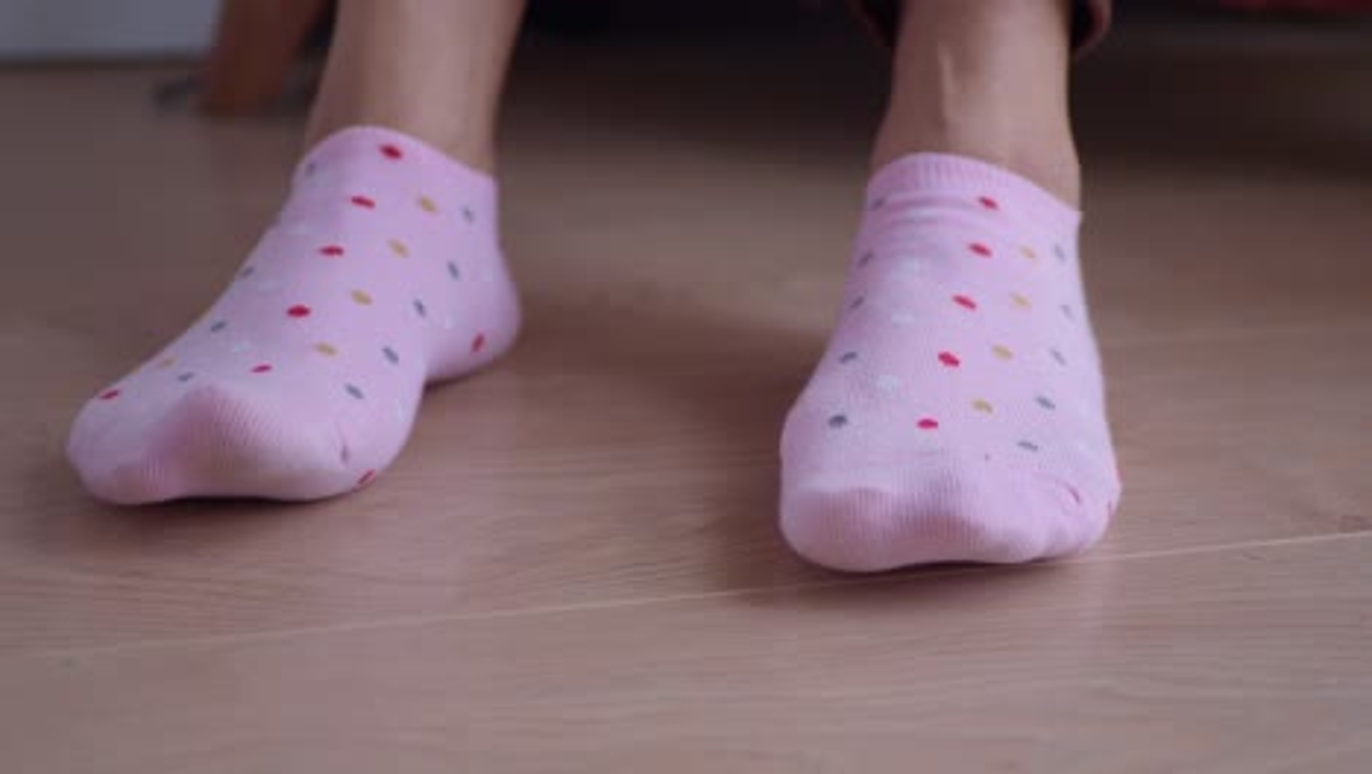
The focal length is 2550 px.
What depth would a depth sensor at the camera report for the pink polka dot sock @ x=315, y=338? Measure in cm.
74.9 centimeters
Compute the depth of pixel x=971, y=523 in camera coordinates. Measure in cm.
67.4 centimeters
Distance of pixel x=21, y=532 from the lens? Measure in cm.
71.8 centimeters
